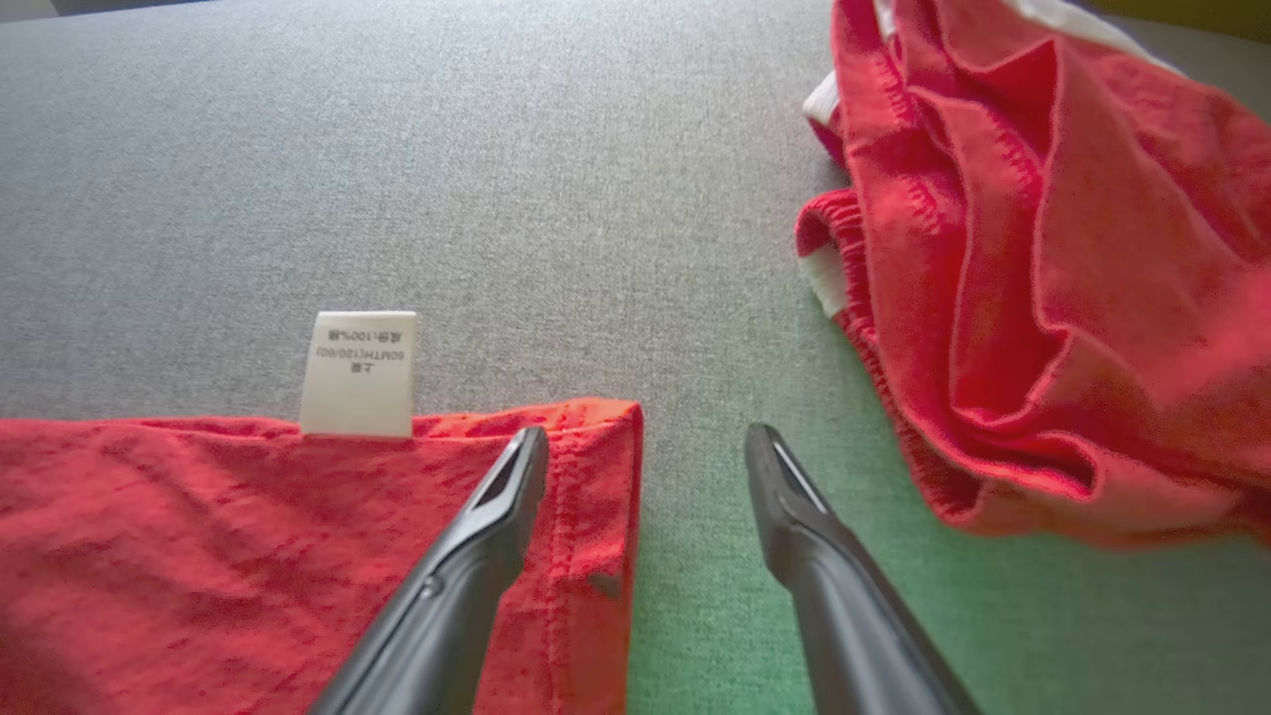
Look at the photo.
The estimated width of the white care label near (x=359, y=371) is 3.0 cm.
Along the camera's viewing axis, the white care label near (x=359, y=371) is 13.3 cm out.
